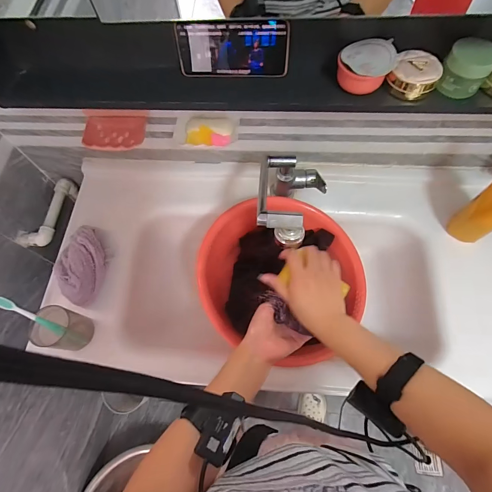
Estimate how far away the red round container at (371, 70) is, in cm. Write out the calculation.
Opposite edges: (337, 64), (395, 64)
Actual size parallel to the image plane: about 8.8 cm
Size in pixels = 395 - 337 = 58 px
Focal length: about 300 px
Distance = focal length * actual size / size in pixels = 300 * 8.8 / 58 = 45.5 cm
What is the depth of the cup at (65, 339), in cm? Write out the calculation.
Opposite edges: (30, 328), (94, 328)
Actual size parallel to the image plane: about 12.9 cm
Size in pixels = 94 - 30 = 64 px
Distance = focal length * actual size / size in pixels = 300 * 12.9 / 64 = 60.5 cm
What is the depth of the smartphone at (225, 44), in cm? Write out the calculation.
Opposite edges: (176, 47), (289, 47)
Actual size parallel to the image plane: about 17.3 cm
Size in pixels = 289 - 176 = 113 px
Distance = focal length * actual size / size in pixels = 300 * 17.3 / 113 = 45.9 cm
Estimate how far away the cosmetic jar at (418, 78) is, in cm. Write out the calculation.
Opposite edges: (425, 51), (400, 99)
Actual size parallel to the image plane: about 8.2 cm
Size in pixels = sqrt((425 - 400)^2 + (99 - 51)^2) = 54 px
Distance = focal length * actual size / size in pixels = 300 * 8.2 / 54 = 45.6 cm
